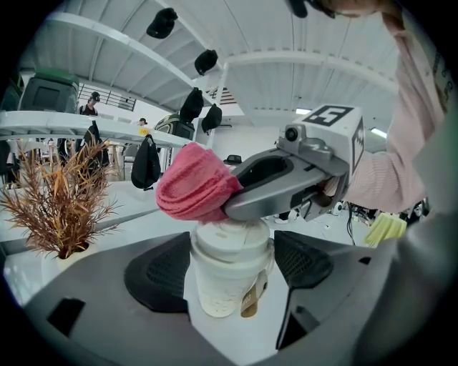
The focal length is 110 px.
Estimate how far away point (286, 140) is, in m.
0.136
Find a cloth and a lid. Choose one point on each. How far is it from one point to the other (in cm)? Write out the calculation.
Cloth: at (193, 189), depth ≈ 9.7 cm
Lid: at (230, 239), depth ≈ 7.9 cm
Gap across the image ≈ 5.1 cm
Depth gap = 9.7 - 7.9 = 1.8 cm
Total distance = sqrt(gap across the image^2 + depth gap^2) = sqrt(5.1^2 + 1.8^2) = 5.4 cm
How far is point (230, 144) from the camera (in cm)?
436.2
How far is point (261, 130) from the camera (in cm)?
407.1
